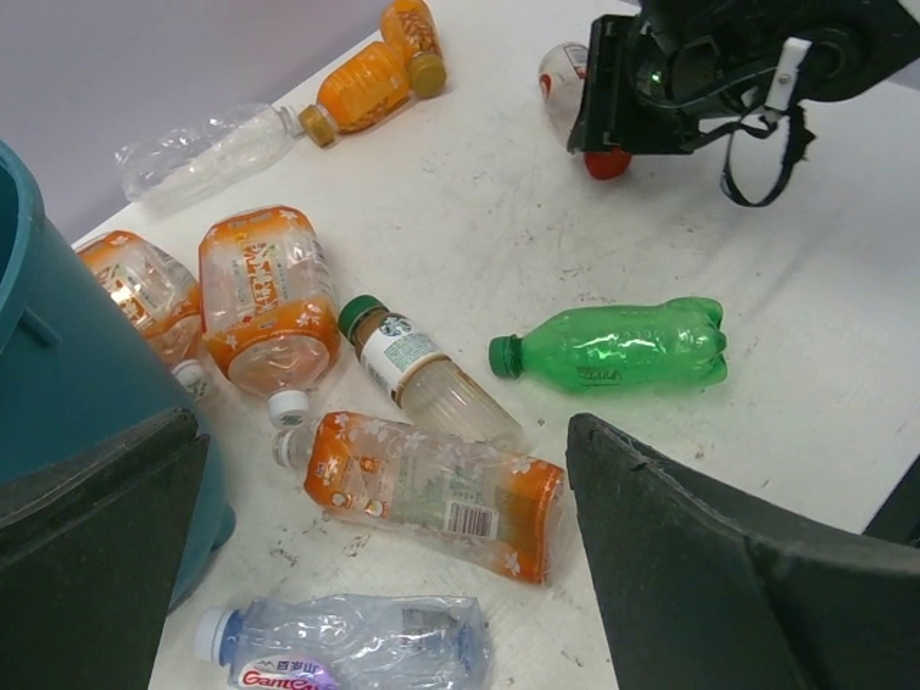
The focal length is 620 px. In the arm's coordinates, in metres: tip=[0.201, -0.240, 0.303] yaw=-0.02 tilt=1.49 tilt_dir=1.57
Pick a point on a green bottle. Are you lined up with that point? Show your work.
Green bottle: pixel (614, 345)
Where the gripper would land if lowered straight down: (470, 636)
Gap right in the picture ≈ 0.109 m
Gap up in the picture ≈ 0.174 m
Picture right, in the arm's axes = (cos(yaw), sin(yaw)) = (cos(-0.02), sin(-0.02)) = (1.000, -0.020)
Picture up, in the arm's axes = (-sin(yaw), cos(yaw)) = (0.020, 1.000)
Move = gap right × picture right + gap up × picture up = 0.109 × (1.000, -0.020) + 0.174 × (0.020, 1.000) = (0.112, 0.172) m
Target = tip + move = (0.201, -0.240) + (0.112, 0.172) = (0.313, -0.068) m
Length of the move = √(0.112² + 0.172²) = 0.205 m
Lined up (within 0.02 m)? 0.205 ≥ 0.02, so no
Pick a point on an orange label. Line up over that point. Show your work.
Orange label: pixel (398, 477)
Where the gripper would land if lowered straight down: (470, 636)
Gap right in the picture ≈ -0.040 m
Gap up in the picture ≈ 0.092 m
Picture right, in the arm's axes = (cos(yaw), sin(yaw)) = (cos(-0.02), sin(-0.02)) = (1.000, -0.020)
Picture up, in the arm's axes = (-sin(yaw), cos(yaw)) = (0.020, 1.000)
Move = gap right × picture right + gap up × picture up = -0.040 × (1.000, -0.020) + 0.092 × (0.020, 1.000) = (-0.038, 0.093) m
Target = tip + move = (0.201, -0.240) + (-0.038, 0.093) = (0.163, -0.147) m
Length of the move = √((-0.038)² + 0.093²) = 0.100 m
Lined up to begin with (within 0.02 m)? 0.100 ≥ 0.02, so no
